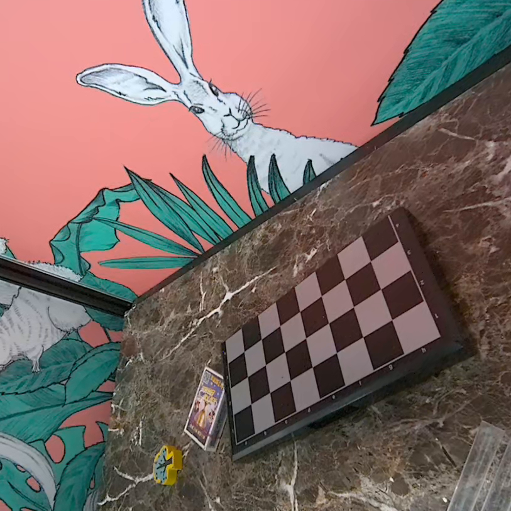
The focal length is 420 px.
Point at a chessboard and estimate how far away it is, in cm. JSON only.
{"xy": [361, 329], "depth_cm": 39.6}
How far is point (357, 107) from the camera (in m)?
0.496
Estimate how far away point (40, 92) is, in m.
0.500
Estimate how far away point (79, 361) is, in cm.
86.3
